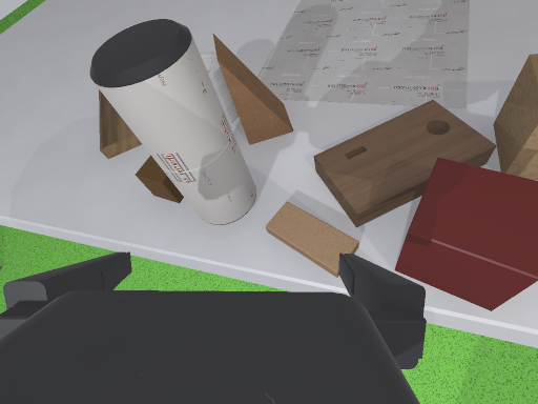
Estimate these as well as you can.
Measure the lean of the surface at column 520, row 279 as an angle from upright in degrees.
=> 1 degree
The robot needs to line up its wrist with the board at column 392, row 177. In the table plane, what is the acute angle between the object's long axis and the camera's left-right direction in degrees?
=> 23 degrees
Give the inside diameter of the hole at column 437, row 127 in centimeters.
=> 1.6 centimetres
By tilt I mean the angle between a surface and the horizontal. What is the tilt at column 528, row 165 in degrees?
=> 90 degrees
